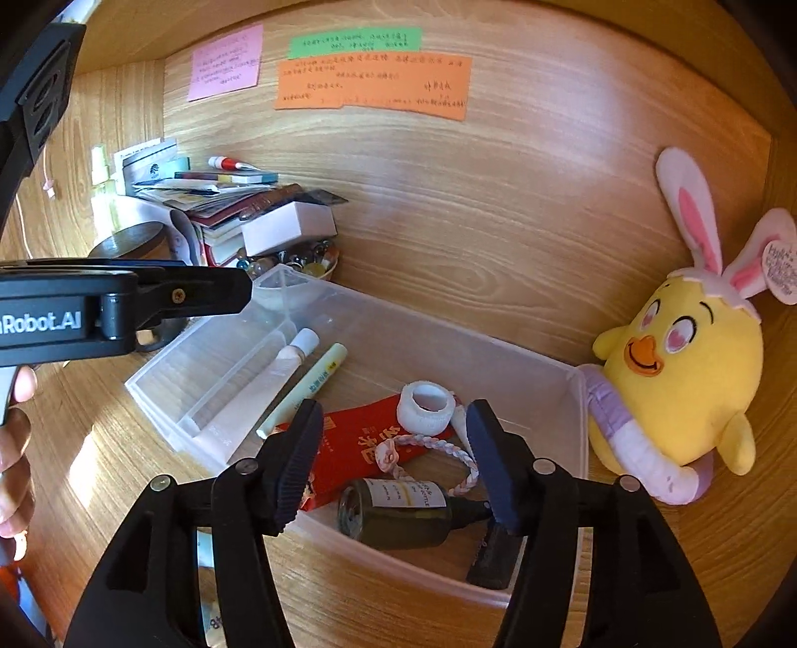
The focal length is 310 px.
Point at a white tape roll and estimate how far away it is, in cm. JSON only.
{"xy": [424, 410], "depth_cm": 20.7}
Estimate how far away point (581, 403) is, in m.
0.168
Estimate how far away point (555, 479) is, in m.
0.067
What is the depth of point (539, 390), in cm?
21.1
